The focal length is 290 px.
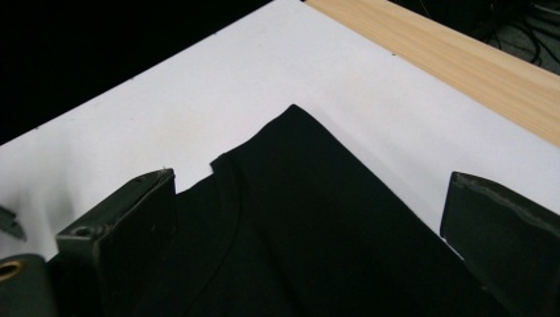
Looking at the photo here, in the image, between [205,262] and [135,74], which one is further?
[135,74]

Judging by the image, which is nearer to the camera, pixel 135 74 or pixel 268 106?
pixel 268 106

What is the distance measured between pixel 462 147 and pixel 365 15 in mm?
246

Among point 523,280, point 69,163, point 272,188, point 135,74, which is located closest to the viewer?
point 523,280

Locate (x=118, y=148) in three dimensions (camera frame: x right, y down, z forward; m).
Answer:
(-0.170, -0.010, 0.301)

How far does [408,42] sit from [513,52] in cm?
120.2

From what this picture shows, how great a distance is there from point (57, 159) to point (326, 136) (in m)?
0.289

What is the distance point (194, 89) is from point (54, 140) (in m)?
0.172

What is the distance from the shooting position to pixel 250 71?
0.330m

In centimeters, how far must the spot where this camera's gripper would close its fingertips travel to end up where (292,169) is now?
12.8

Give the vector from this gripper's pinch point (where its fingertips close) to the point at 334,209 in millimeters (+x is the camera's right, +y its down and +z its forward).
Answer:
(32, 31, 101)

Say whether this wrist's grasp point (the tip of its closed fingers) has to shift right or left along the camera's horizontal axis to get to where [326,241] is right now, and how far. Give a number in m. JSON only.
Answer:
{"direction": "right", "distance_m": 0.024}

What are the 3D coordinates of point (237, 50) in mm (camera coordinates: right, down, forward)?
(-53, -135, 359)

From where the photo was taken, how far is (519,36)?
3.986 ft

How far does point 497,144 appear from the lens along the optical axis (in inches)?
8.71

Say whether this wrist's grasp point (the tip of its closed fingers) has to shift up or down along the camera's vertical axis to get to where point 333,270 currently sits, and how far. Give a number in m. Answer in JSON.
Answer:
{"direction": "down", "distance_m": 0.068}

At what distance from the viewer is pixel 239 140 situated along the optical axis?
0.899 ft

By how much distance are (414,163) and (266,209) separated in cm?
12.2

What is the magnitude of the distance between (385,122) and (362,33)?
169 mm

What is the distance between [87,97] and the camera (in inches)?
15.83

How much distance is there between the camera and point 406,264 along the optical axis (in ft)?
0.602

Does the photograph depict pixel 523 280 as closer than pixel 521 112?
Yes

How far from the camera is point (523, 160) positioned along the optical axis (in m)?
0.210

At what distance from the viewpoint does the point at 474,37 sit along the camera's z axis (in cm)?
118.5

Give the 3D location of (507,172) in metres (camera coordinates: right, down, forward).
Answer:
(0.166, 0.010, 0.208)

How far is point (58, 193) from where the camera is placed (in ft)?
0.919

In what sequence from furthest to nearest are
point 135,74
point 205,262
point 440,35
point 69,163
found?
point 135,74 > point 440,35 > point 69,163 > point 205,262
